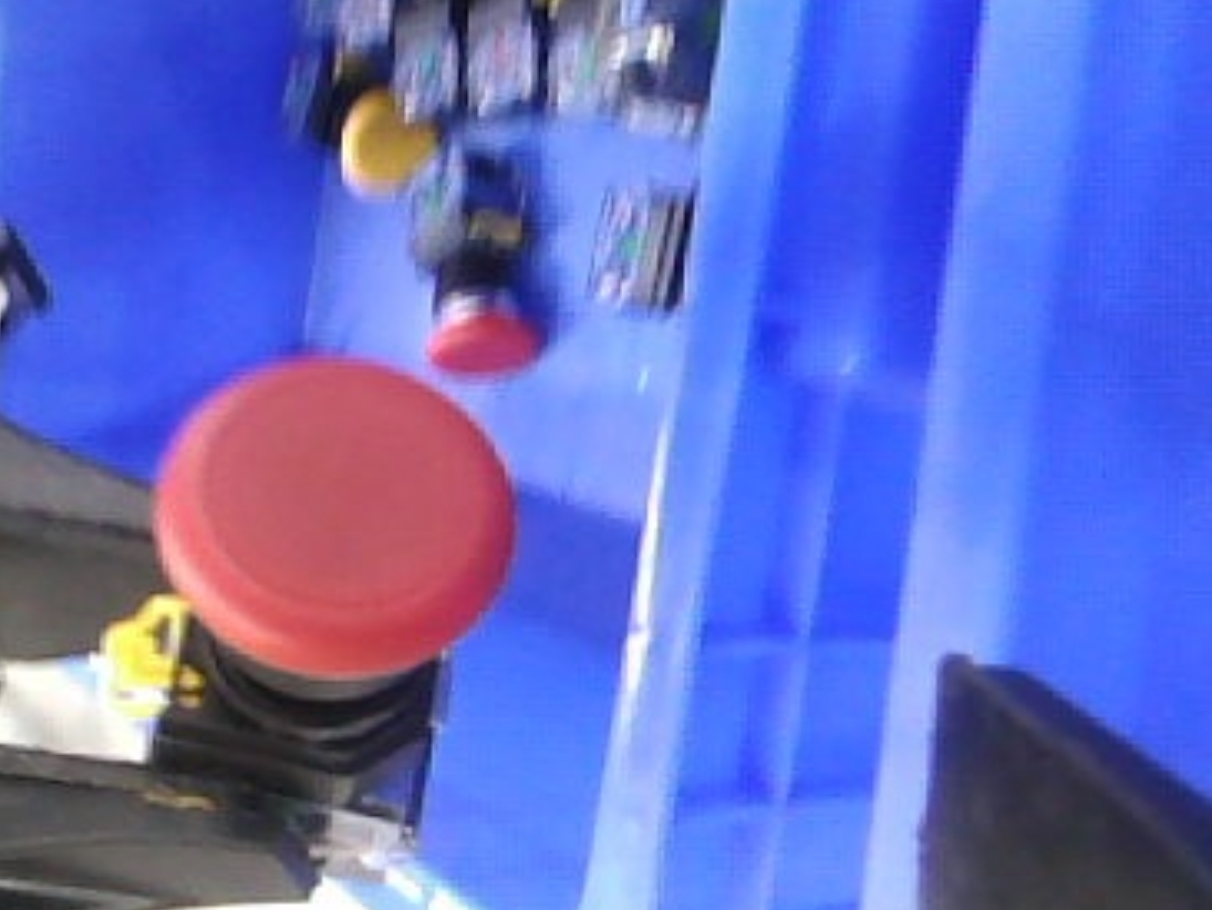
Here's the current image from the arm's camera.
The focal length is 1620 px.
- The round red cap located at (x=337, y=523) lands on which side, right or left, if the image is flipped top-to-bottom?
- Left.
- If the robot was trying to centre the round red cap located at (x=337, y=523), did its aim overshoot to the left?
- No.
